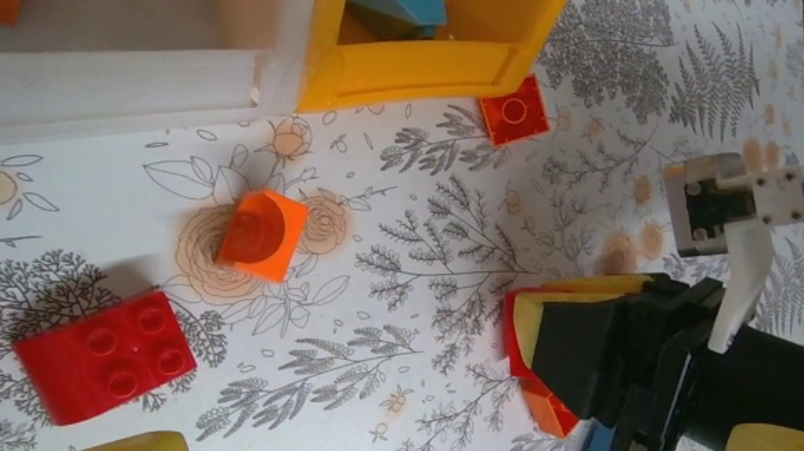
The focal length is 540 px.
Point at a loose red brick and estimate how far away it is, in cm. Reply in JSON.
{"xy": [108, 354], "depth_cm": 18.0}
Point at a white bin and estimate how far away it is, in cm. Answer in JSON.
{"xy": [139, 75], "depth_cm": 16.5}
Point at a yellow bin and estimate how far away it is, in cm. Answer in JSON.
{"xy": [457, 61], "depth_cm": 23.9}
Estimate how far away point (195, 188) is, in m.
0.213
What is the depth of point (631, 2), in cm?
37.9
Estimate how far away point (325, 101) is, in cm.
20.8
